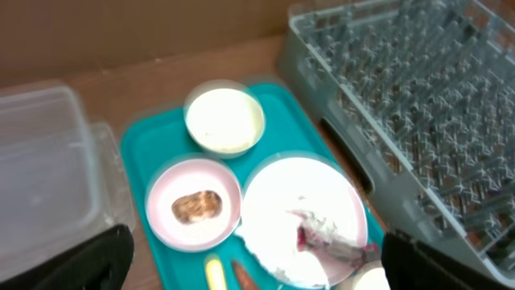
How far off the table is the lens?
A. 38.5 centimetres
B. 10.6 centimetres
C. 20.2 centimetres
A
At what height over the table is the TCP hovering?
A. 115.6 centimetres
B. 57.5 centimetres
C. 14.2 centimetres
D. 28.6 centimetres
D
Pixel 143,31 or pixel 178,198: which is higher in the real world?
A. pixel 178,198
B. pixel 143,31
B
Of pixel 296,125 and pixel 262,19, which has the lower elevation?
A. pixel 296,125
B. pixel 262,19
A
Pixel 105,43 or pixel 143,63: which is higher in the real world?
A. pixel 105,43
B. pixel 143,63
A
